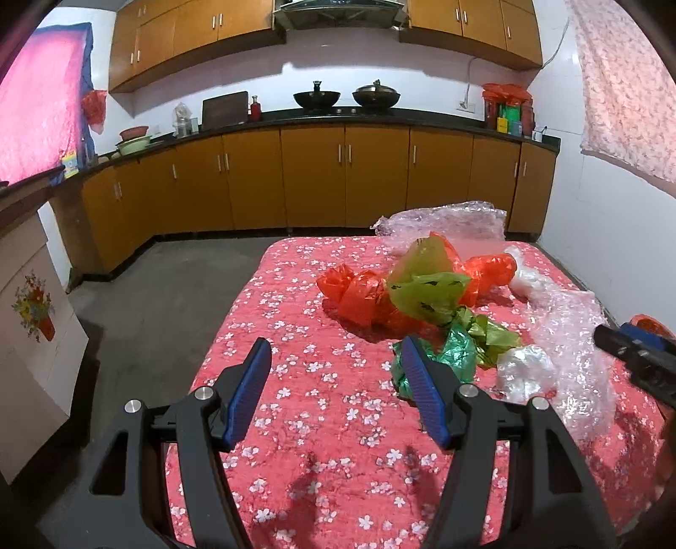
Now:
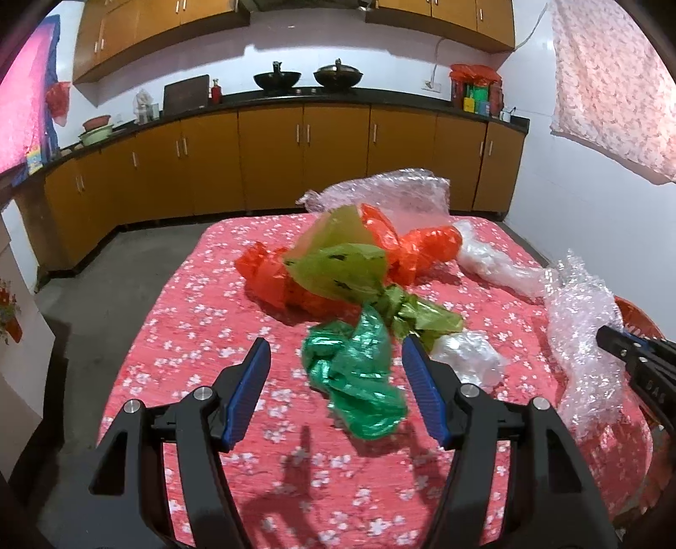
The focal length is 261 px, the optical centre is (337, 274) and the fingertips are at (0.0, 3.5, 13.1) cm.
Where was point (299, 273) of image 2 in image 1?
[397, 296]
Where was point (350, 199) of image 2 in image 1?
[418, 226]
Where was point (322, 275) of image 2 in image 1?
[413, 297]
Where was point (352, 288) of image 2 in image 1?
[434, 309]
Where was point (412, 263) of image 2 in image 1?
[475, 287]
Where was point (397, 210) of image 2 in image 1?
[458, 239]
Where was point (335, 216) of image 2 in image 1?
[424, 245]
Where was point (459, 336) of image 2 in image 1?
[524, 349]
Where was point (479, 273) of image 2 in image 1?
[528, 296]
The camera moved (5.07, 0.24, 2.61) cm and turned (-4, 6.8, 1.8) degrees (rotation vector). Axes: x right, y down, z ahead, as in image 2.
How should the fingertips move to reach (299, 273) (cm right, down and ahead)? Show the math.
Match in image 1: (397, 296)
Lens distortion: small
Without the rotation = (397, 296) rotated by (4, -6.8, -1.8) degrees = (365, 276)
Shift in x = 365 − 299 = 66 px
Pixels from centre = 365 − 337 = 28 px
Depth = (focal length × move right − pixels from centre × move ahead) / shift = (261 × 5.07 − 28 × 2.61) / 66 = (1323.27 − 73.08) / 66 = 1250.19 / 66 = 18.9 cm
Right of the camera = (x − centre x) × depth / focal length = (299 − 337) × 18.9 / 261 = -2.8 cm
Down from the camera = (y − centre y) × depth / focal length = (273 − 274) × 18.9 / 261 = -0.1 cm
Offset = (right, down, depth) − fingertips = (-2.8, -0.1, 18.9) − (0.0, 3.5, 13.1) = (-2.8, -3.6, 5.8) cm
Between the fingers? no
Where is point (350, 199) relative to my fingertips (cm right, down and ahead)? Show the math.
Match in image 1: (418, 226)
Lens distortion: too large to triangulate
Depth by eye ≈ 30.7 cm
Right of the camera ≈ 1.6 cm
Down from the camera ≈ -9.1 cm
Offset = (right, down, depth) − fingertips = (1.6, -9.1, 30.7) − (0.0, 3.5, 13.1) = (1.6, -12.6, 17.6) cm
Between the fingers? no
